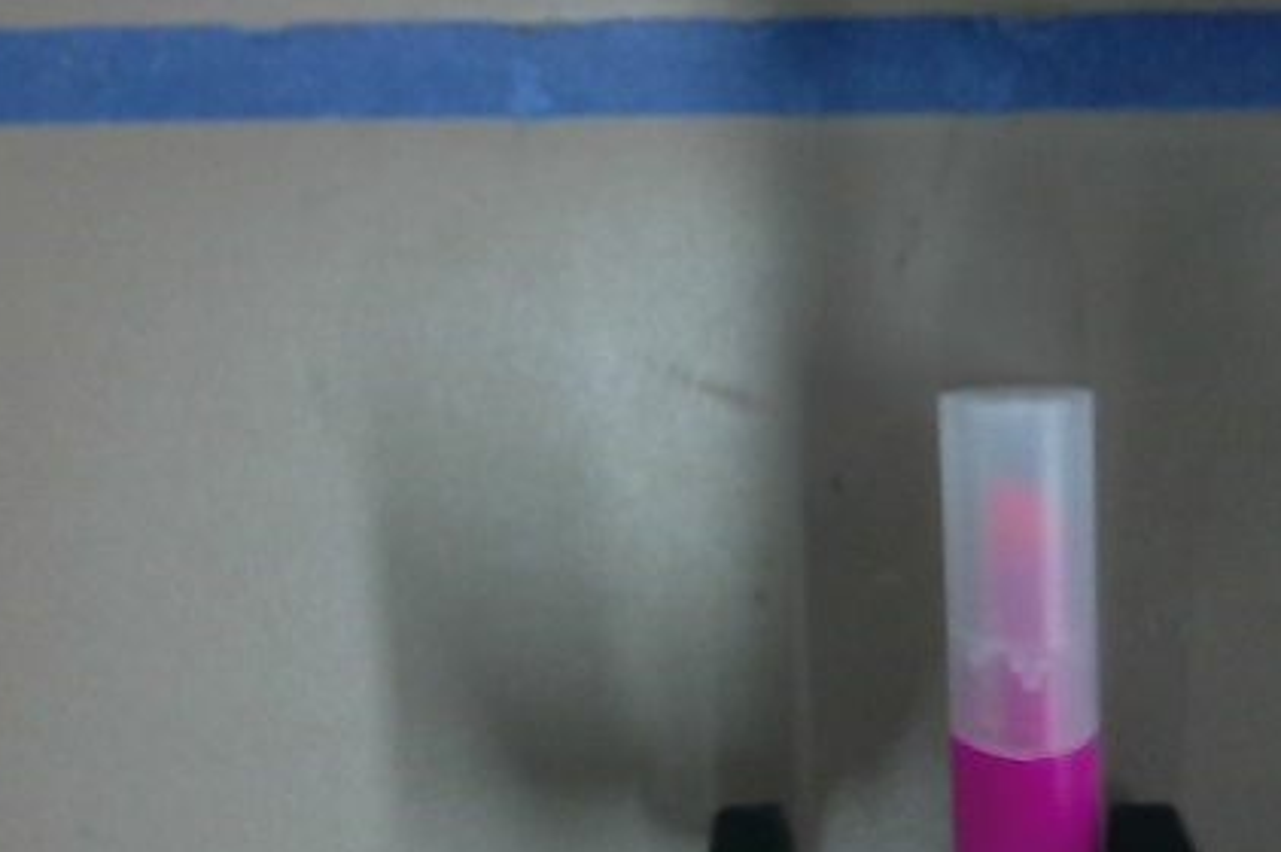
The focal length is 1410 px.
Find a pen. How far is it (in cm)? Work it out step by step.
Position in the image: (1020, 570)
Endpoints: (953, 751), (1096, 748)
Span in pixels = sqrt((1096 - 953)**2 + (751 - 748)**2) = 143 px
Real span ~ 1.5 cm
Depth = focal length * real span / span in pixels = 1410 * 1.5 / 143 = 14.8 cm
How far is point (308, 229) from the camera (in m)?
0.147
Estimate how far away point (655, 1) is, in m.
0.144
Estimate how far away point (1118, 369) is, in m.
0.148
